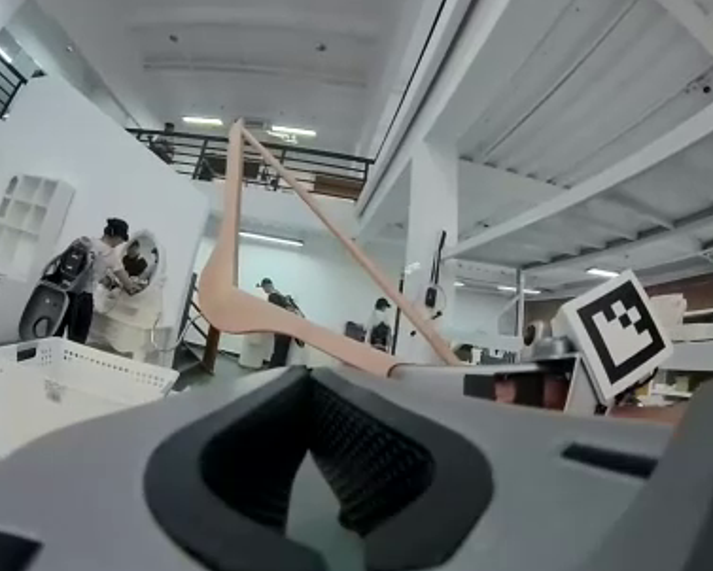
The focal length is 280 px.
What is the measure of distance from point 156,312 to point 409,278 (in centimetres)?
219.6

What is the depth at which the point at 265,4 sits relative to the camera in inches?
111.53

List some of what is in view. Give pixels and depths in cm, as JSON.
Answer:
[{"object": "basket", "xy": [76, 363], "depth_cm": 53.3}]

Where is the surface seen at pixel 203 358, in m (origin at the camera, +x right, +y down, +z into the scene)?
(-2.121, 1.101, 3.706)

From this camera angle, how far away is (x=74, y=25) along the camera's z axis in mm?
2007

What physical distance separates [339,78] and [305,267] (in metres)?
3.559

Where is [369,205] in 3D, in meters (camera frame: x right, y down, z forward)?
(0.192, -1.060, 3.703)

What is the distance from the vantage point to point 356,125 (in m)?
5.459

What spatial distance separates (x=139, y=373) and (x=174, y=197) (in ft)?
8.084

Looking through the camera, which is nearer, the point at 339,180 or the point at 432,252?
the point at 432,252

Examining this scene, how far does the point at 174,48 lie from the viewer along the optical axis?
352.4cm

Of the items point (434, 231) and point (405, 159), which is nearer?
point (434, 231)

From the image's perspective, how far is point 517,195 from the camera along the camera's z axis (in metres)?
2.628

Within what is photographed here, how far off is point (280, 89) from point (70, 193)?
4390mm

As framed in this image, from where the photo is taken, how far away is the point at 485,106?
1380mm

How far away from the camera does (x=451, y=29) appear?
1.147 meters

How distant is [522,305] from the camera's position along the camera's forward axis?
1.749m

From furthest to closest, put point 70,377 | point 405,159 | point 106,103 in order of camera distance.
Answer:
1. point 106,103
2. point 405,159
3. point 70,377
